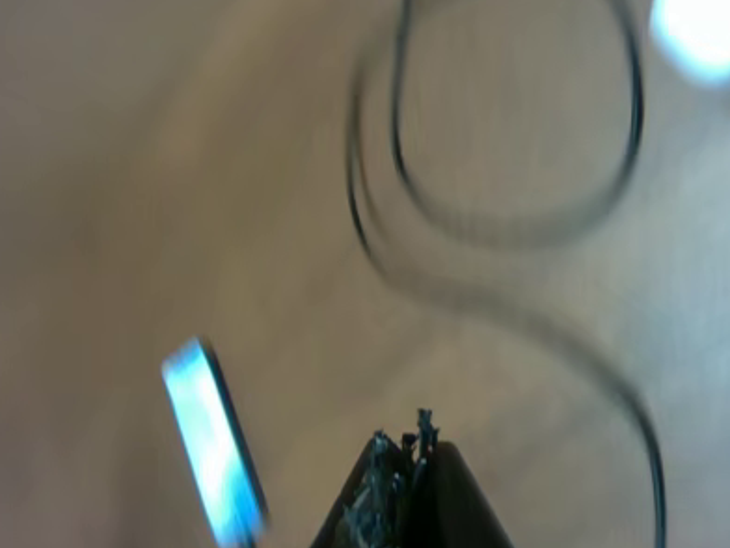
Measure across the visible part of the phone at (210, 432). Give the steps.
Actual size ≈ 18.7 cm
Opposite edges: (182, 346), (248, 545)
Size in pixels = √((248 - 182)² + (545 - 346)²) = 210 px
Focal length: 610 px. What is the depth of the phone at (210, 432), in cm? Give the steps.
Depth = focal length · actual size / size in pixels = 610 · 18.7 / 210 = 54.3 cm
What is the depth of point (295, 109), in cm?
48.7
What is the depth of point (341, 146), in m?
0.454
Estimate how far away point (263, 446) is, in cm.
49.9
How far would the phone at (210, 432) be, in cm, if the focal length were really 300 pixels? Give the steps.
Depth = focal length · actual size / size in pixels = 300 · 18.7 / 210 = 26.7 cm
